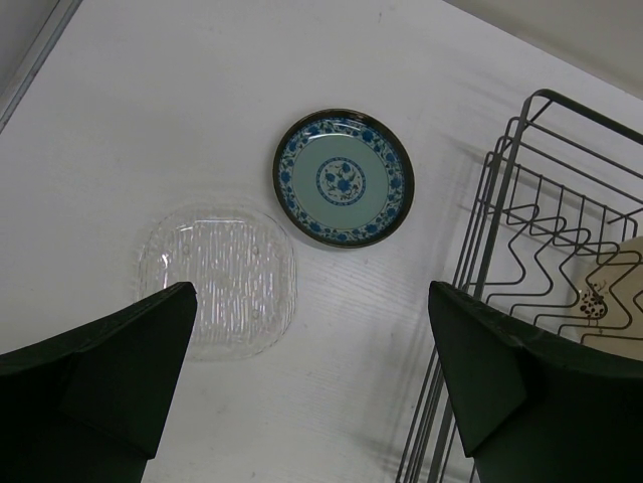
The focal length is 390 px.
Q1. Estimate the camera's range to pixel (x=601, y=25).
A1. The range from the camera to pixel (x=601, y=25) is 474 mm.

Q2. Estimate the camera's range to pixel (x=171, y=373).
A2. The range from the camera to pixel (x=171, y=373) is 125 mm.

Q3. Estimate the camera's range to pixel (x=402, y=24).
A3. The range from the camera to pixel (x=402, y=24) is 472 mm.

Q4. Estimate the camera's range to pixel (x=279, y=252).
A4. The range from the camera to pixel (x=279, y=252) is 391 mm.

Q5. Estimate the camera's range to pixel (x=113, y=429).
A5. The range from the camera to pixel (x=113, y=429) is 92 mm.

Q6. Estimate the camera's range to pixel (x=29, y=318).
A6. The range from the camera to pixel (x=29, y=318) is 336 mm.

